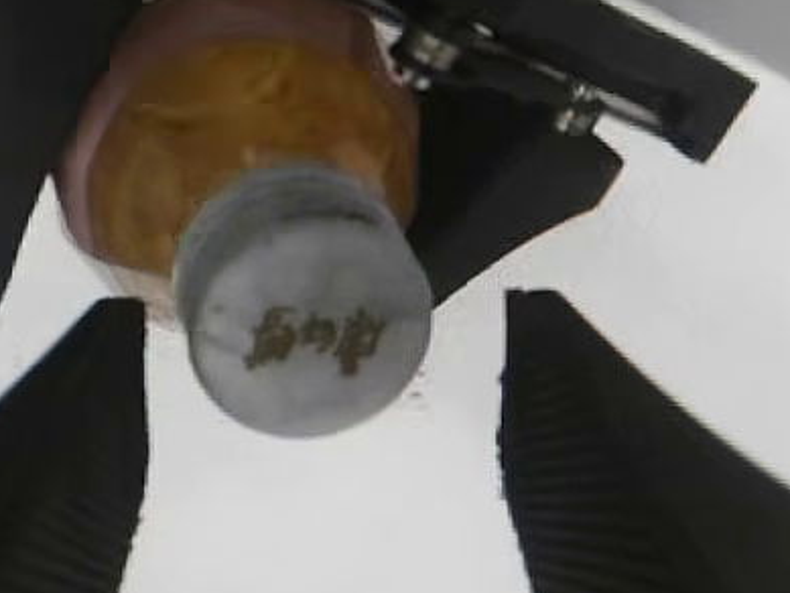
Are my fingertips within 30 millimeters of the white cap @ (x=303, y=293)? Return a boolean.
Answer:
true
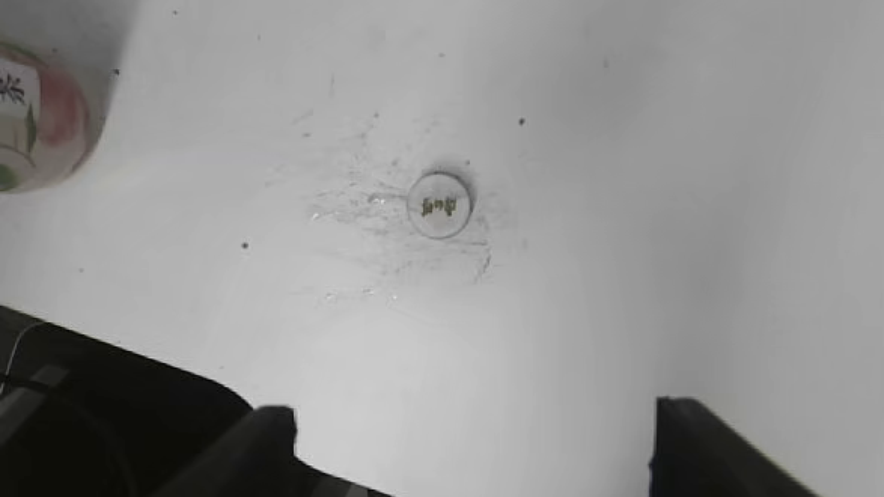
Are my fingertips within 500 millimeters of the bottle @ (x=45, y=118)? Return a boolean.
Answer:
true
